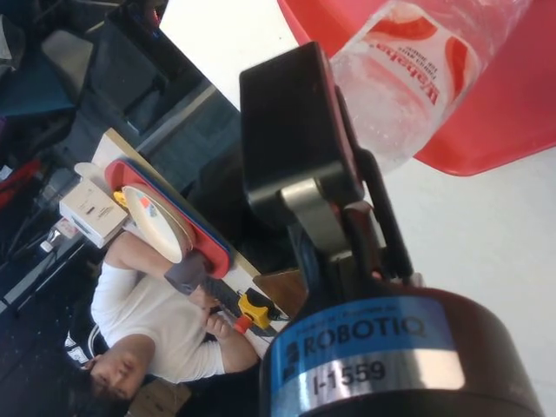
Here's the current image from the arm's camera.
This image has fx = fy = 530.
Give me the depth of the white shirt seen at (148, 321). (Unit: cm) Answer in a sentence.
I'd estimate 185 cm.
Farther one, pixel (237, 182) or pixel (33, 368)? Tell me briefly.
Farther: pixel (33, 368)
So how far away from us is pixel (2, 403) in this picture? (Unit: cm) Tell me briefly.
395 cm or so.
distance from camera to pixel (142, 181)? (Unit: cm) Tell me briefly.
Looks like 123 cm.
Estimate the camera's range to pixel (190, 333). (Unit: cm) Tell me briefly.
190 cm, roughly.
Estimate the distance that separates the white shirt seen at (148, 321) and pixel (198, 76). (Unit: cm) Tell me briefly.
About 86 cm, straight-line.
